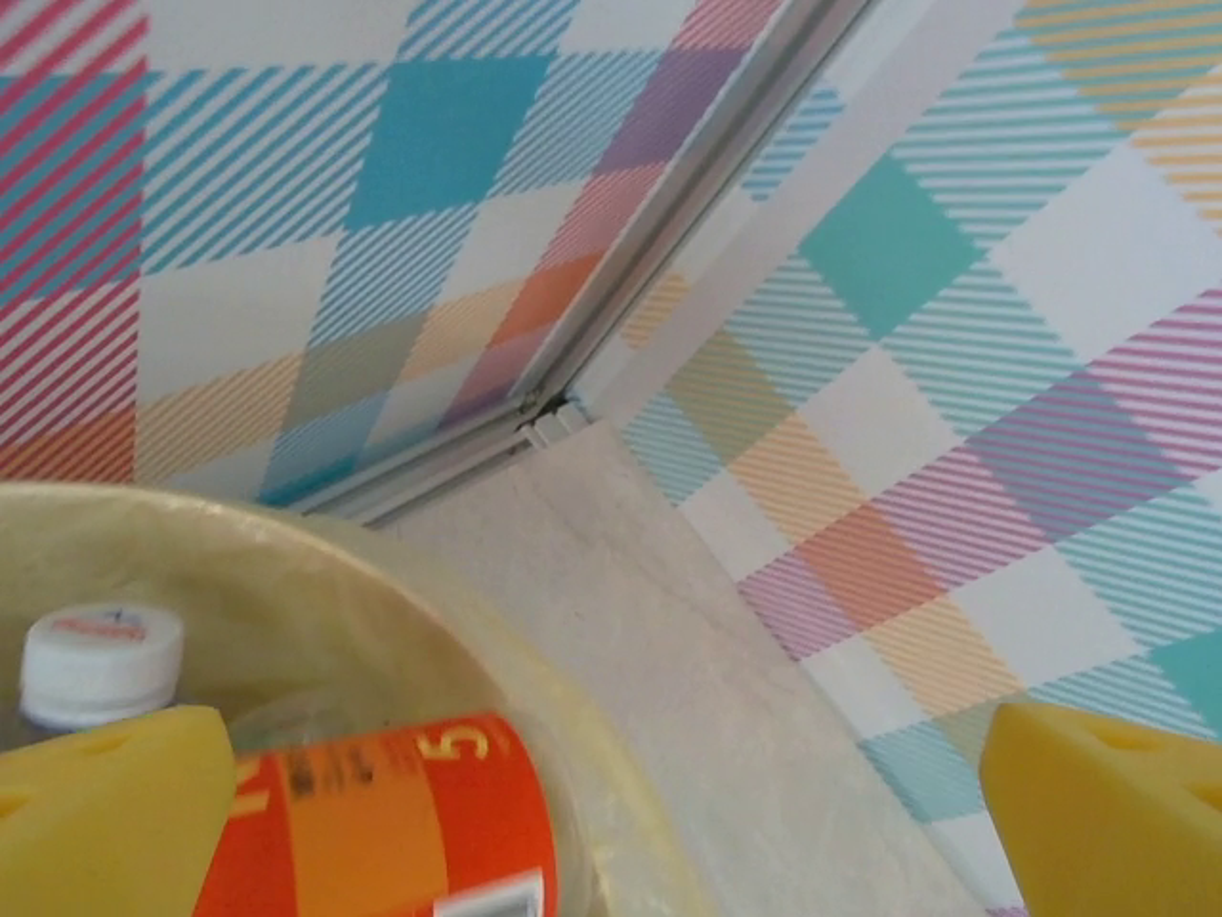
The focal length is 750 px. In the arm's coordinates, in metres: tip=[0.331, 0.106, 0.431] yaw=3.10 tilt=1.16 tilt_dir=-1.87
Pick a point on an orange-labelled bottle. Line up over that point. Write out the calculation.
Orange-labelled bottle: at (384, 824)
Where the gripper would land: (408, 842)
Error right in the image ≈ -0.004 m
Error up in the image ≈ 0.003 m
Image right, in the arm's axes = (cos(yaw), sin(yaw)) = (cos(3.10), sin(3.10)) = (-0.999, 0.042)
Image up, in the arm's axes = (-sin(yaw), cos(yaw)) = (-0.042, -0.999)
Move = error right × image right + error up × image up = -0.004 × (-0.999, 0.042) + 0.003 × (-0.042, -0.999) = (0.004, -0.003) m
New position = tip + move = (0.331, 0.106) + (0.004, -0.003) = (0.335, 0.103) m
Distance to move = √(0.004² + (-0.003)²) = 0.005 m
Lined up before the move (within 0.02 m)? 0.005 < 0.02, so yes
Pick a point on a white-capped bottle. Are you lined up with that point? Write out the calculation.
White-capped bottle: at (96, 660)
Where the gripper would land: (408, 842)
Error right in the image ≈ -0.065 m
Error up in the image ≈ 0.036 m
Image right, in the arm's axes = (cos(yaw), sin(yaw)) = (cos(3.10), sin(3.10)) = (-0.999, 0.042)
Image up, in the arm's axes = (-sin(yaw), cos(yaw)) = (-0.042, -0.999)
Move = error right × image right + error up × image up = -0.065 × (-0.999, 0.042) + 0.036 × (-0.042, -0.999) = (0.063, -0.039) m
New position = tip + move = (0.331, 0.106) + (0.063, -0.039) = (0.394, 0.067) m
Distance to move = √(0.063² + (-0.039)²) = 0.074 m
Lined up (within 0.02 m)? 0.074 ≥ 0.02, so no
